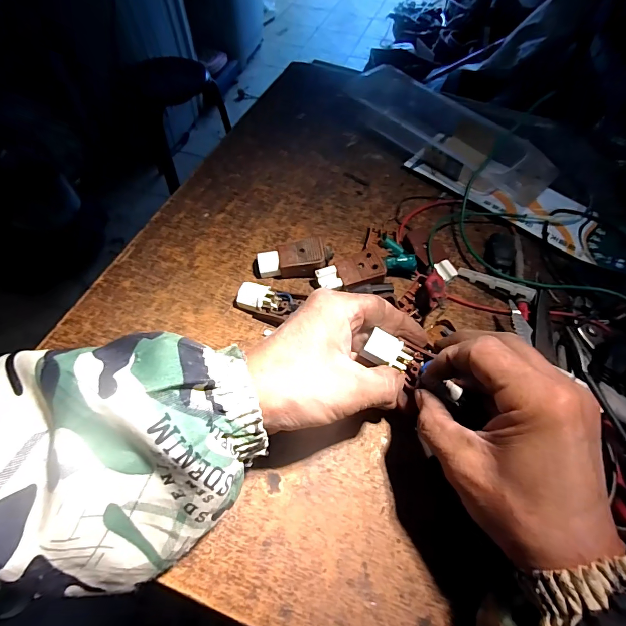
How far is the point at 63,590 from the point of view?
193 millimetres

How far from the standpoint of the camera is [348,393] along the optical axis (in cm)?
20.9

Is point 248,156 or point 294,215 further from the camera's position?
point 248,156

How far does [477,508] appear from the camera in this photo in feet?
0.618

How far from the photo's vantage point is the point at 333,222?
381 millimetres

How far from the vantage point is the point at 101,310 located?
315 millimetres

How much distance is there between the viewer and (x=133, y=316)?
1.032 feet

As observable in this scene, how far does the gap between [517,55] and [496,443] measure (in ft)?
5.037

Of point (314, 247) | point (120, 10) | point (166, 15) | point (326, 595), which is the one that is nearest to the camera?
point (326, 595)

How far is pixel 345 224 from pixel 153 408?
0.868 feet

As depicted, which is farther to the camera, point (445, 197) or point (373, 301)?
point (445, 197)

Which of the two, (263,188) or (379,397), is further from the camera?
(263,188)

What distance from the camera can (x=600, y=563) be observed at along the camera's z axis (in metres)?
0.157

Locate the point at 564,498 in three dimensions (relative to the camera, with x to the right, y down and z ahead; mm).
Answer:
(115, 85, 167)

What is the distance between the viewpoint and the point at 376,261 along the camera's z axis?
327 millimetres

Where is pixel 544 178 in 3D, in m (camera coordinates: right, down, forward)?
(0.243, -0.140, 0.388)

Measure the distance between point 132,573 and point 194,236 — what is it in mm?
268

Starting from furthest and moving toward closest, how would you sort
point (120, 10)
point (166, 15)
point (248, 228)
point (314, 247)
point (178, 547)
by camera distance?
1. point (166, 15)
2. point (120, 10)
3. point (248, 228)
4. point (314, 247)
5. point (178, 547)

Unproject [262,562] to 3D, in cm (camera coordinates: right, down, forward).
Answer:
(-3.1, 15.4, 22.7)

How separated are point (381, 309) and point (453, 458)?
10.2 centimetres

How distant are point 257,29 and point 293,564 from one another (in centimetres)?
270.8

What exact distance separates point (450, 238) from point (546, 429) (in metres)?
0.246

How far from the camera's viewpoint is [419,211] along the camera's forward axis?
39.3 cm
